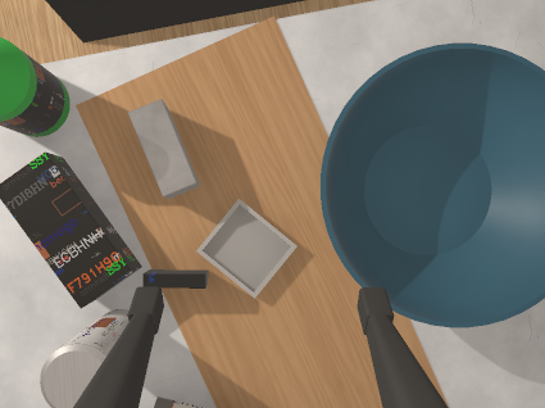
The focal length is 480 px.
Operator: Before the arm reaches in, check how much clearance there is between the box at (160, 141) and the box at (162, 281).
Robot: Approx. 0.069 m.
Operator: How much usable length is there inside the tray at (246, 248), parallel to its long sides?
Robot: Approx. 0.064 m.
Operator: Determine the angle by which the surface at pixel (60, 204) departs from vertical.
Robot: Approx. 90°.
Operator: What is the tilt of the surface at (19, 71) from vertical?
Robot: Approx. 37°.
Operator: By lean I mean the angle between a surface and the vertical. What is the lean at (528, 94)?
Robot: Approx. 28°.
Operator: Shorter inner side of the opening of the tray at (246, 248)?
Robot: Approx. 0.056 m.
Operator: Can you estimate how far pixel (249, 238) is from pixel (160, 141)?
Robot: Approx. 0.123 m.
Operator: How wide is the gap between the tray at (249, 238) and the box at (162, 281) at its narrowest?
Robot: Approx. 0.008 m.
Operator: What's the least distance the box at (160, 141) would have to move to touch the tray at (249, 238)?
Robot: Approx. 0.037 m.
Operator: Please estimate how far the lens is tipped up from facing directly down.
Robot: Approx. 4°.
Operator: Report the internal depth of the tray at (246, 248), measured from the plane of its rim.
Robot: Approx. 0.008 m.
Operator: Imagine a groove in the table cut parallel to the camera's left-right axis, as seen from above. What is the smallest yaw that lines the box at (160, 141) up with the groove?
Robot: Approx. 68°.
